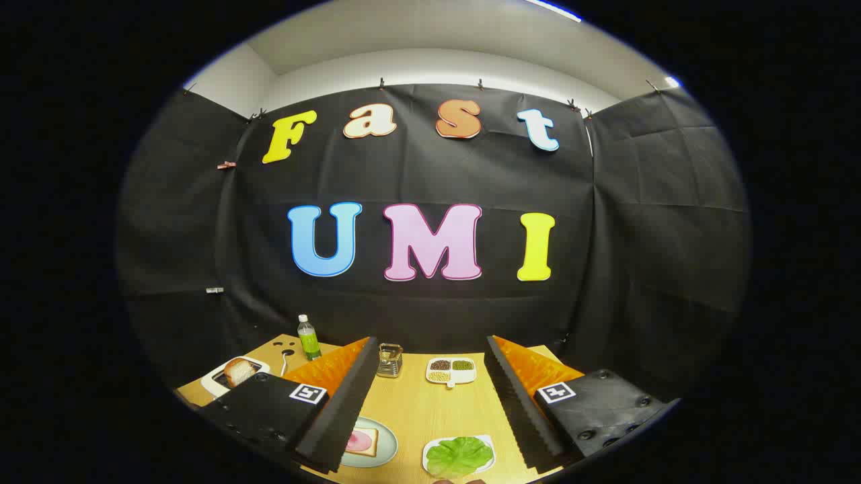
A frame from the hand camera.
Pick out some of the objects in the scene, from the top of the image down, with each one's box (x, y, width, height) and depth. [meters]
1. blue letter U: [287, 202, 75, 75], 0.777 m
2. purple letter M: [383, 204, 99, 77], 0.800 m
3. green plastic bottle: [297, 315, 24, 46], 0.589 m
4. clear glass container: [377, 344, 26, 34], 0.553 m
5. white divided dish: [426, 357, 51, 30], 0.566 m

